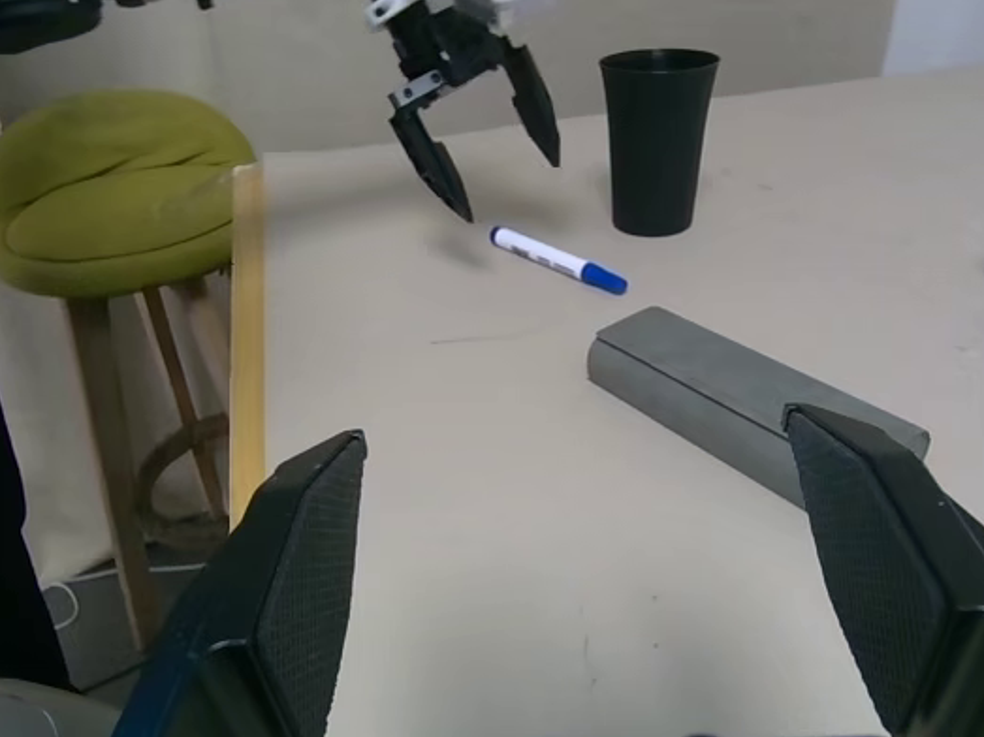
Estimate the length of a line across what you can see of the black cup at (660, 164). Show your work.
Actual span ≈ 13.3 cm
Edges: (660, 49), (660, 235)
Span in pixels = 235 − 49 = 186 px
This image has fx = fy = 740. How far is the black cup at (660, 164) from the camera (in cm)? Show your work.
Distance from the camera = focal length × actual span ÷ span in pixels = 740 × 13.3 ÷ 186 = 52.9 cm
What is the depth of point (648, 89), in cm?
49.3
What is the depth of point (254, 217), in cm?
63.9
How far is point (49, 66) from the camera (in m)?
1.010
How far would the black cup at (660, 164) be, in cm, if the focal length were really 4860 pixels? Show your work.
Distance from the camera = focal length × actual span ÷ span in pixels = 4860 × 13.3 ÷ 186 = 347.5 cm
